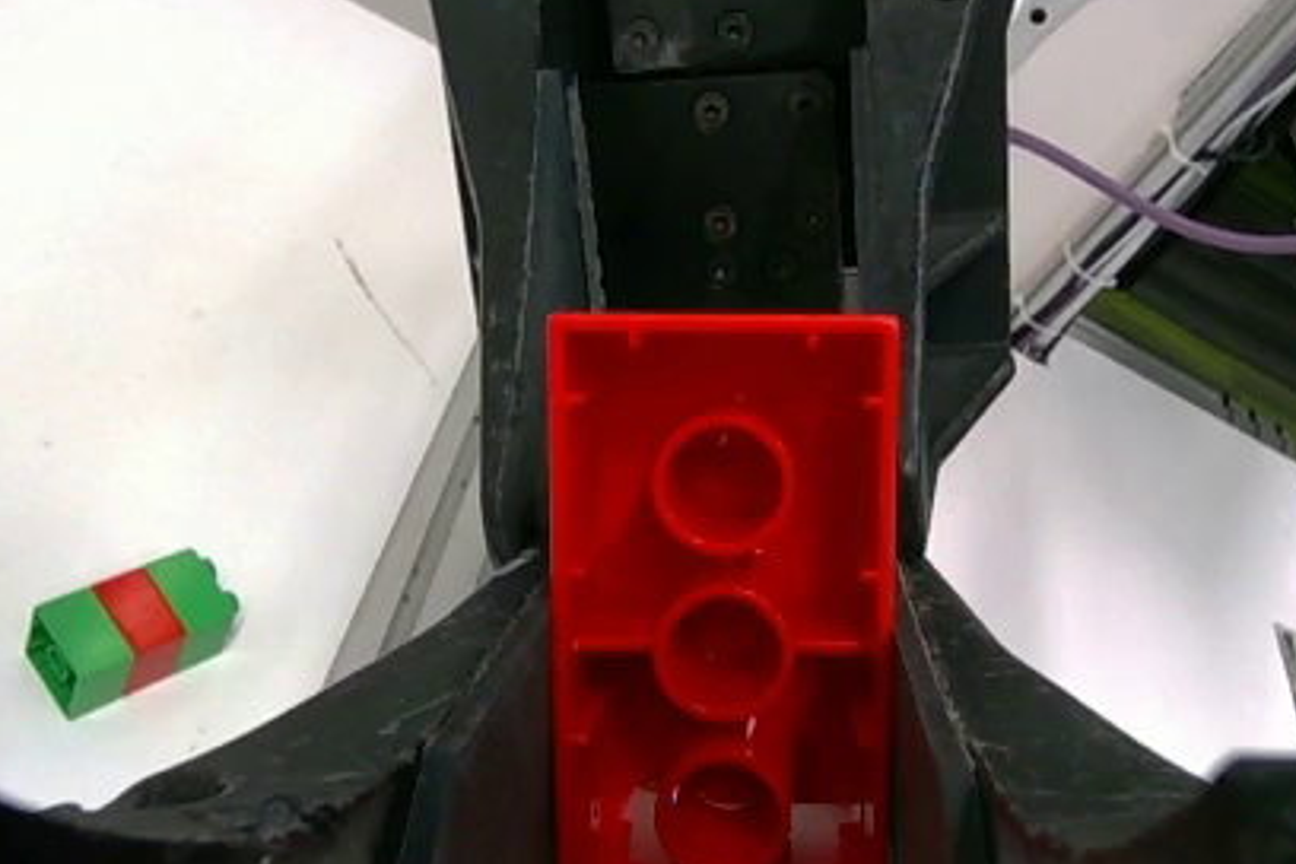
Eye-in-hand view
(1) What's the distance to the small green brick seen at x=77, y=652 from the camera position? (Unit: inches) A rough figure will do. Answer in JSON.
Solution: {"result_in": 16}
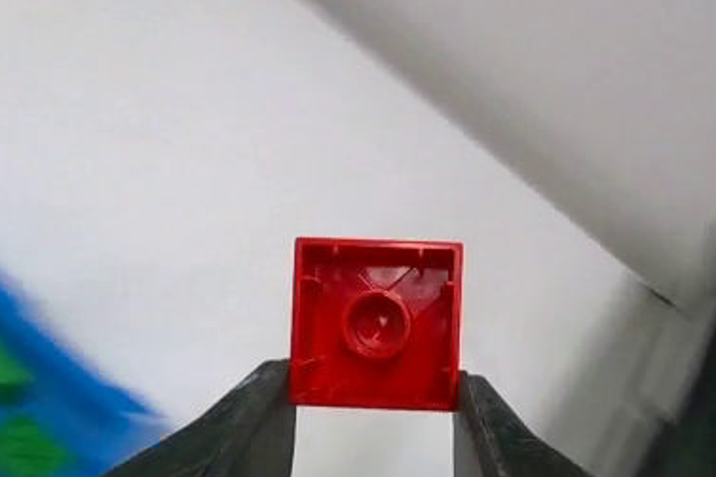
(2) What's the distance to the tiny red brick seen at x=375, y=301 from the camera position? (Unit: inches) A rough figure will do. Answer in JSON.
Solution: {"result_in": 6}
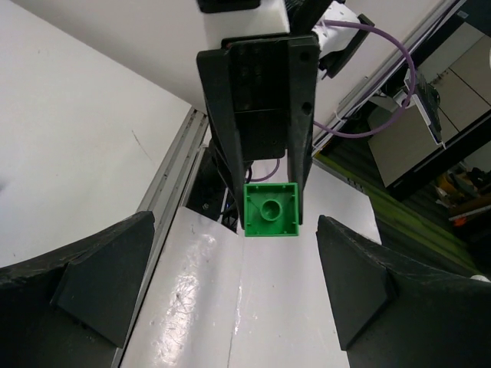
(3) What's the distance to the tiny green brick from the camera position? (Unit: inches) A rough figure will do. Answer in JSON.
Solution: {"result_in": 7}
